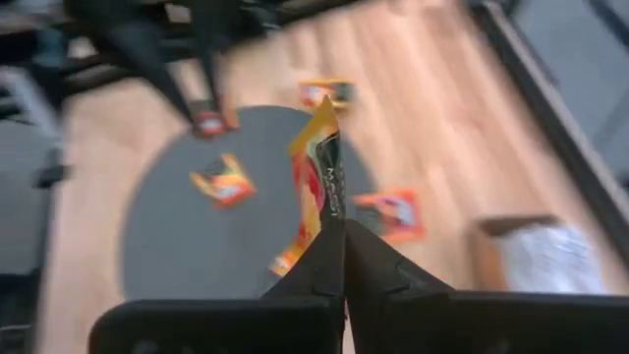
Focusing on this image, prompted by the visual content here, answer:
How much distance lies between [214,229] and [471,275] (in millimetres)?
328

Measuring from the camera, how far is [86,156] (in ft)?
1.761

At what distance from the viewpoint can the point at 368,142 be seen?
0.449 m

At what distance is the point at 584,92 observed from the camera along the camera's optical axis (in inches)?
48.94

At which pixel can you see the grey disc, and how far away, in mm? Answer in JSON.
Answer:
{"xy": [177, 236], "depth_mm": 446}

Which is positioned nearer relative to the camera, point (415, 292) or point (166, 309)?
point (166, 309)

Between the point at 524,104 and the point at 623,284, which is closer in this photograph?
the point at 623,284

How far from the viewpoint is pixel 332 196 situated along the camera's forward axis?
0.386ft

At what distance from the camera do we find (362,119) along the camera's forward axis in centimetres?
46.4

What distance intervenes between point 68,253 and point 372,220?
1.481 feet

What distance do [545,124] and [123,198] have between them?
60.4 centimetres

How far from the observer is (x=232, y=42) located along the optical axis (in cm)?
56.6

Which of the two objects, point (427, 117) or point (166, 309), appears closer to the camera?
point (166, 309)

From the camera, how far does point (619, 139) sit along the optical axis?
114.9cm

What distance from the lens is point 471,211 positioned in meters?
0.388

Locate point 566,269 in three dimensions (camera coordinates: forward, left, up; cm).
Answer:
(28.6, -23.2, -8.3)

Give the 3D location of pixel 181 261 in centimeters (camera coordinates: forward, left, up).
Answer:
(43.2, 17.7, -11.2)

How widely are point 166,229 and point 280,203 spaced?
0.171 meters
